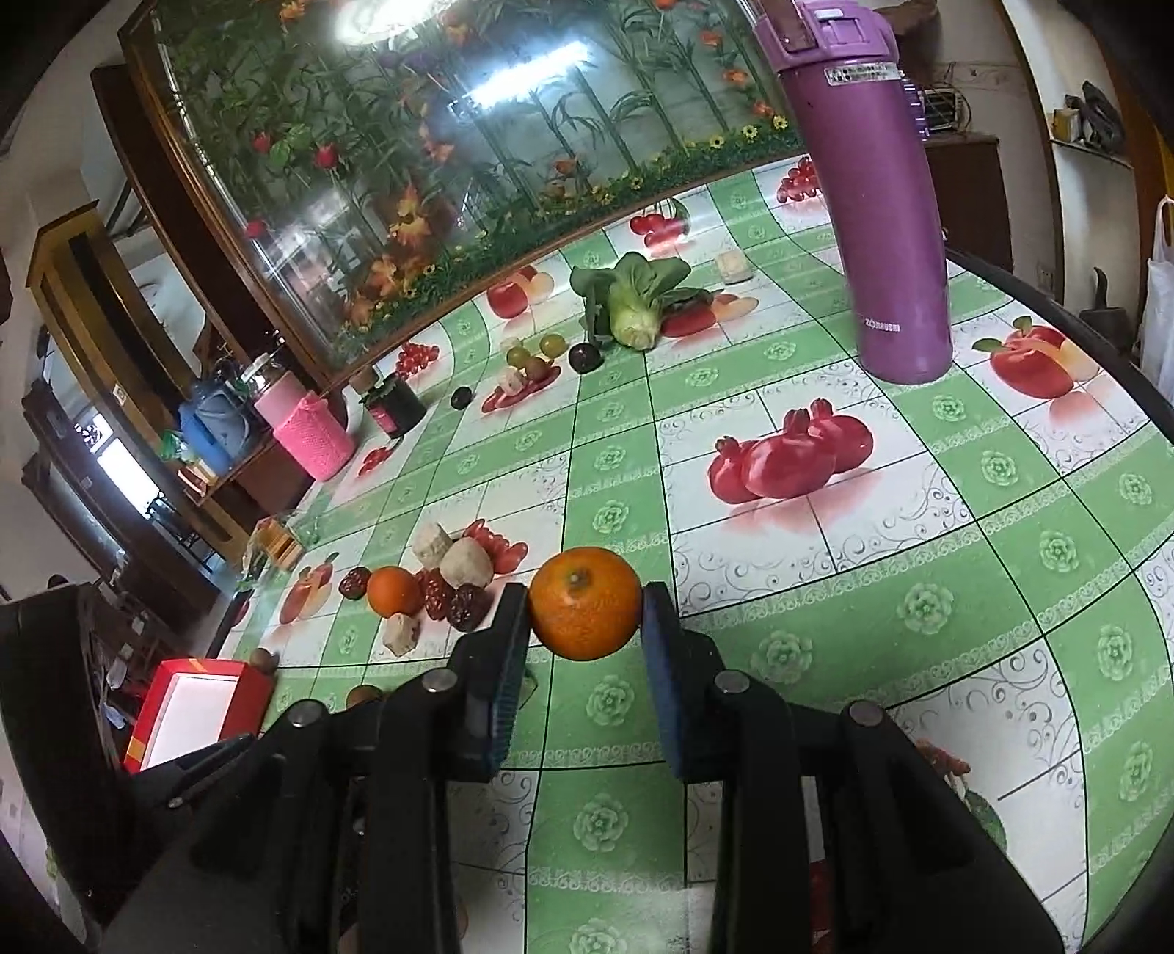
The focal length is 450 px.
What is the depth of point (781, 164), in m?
0.384
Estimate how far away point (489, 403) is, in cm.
43.7
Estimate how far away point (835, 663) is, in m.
0.129
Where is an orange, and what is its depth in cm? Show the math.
Location: (585, 594)
Endpoints: (585, 547), (585, 660)
Size in pixels = 660 − 547 = 113 px
True size ≈ 3.1 cm
Depth = focal length × true size / size in pixels = 450 × 3.1 / 113 = 12.3 cm
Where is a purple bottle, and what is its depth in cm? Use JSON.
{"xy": [870, 150], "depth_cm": 12.3}
